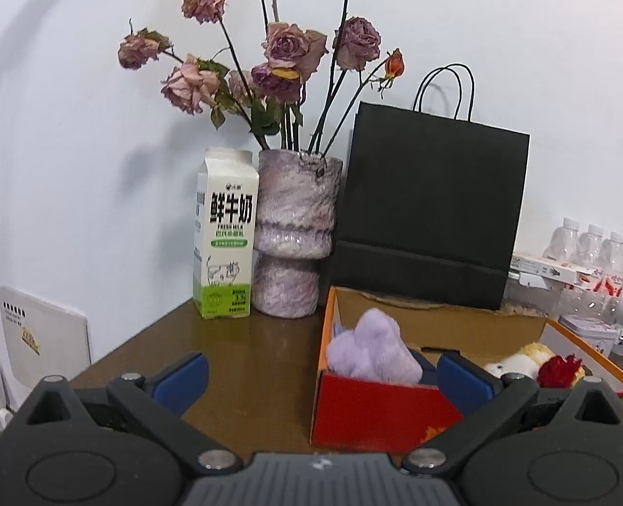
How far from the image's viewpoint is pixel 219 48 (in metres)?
0.579

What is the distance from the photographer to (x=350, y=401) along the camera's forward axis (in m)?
0.239

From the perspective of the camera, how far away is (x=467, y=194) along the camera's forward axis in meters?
0.453

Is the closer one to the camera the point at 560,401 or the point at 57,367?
the point at 560,401

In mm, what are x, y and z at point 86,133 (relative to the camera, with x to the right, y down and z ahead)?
(-499, -268, 648)

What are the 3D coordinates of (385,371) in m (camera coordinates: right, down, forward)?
(0.051, 0.082, 0.236)

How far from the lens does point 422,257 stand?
0.476 metres

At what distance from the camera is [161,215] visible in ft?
2.128

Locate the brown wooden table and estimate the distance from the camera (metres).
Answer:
(248,379), 0.345 metres

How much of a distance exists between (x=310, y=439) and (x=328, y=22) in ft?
2.061

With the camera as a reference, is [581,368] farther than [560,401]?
Yes

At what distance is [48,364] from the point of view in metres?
0.763

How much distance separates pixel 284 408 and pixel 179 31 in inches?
27.23

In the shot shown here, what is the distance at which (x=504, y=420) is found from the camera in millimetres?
68

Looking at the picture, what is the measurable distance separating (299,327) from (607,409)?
17.47 inches

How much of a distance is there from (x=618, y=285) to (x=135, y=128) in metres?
0.981

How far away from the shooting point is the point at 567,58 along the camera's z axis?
478 millimetres
